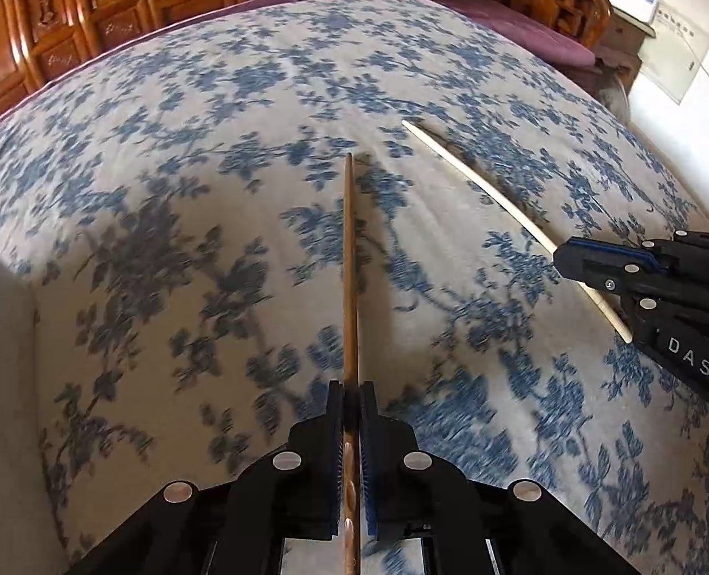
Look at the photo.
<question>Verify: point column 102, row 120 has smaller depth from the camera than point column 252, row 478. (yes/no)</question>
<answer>no</answer>
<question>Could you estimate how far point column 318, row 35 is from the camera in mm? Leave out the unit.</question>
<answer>318</answer>
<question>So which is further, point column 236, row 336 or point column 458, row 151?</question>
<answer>point column 458, row 151</answer>
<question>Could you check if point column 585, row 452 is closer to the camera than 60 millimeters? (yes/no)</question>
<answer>no</answer>
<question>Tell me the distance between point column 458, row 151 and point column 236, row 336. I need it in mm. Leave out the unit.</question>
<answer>174</answer>
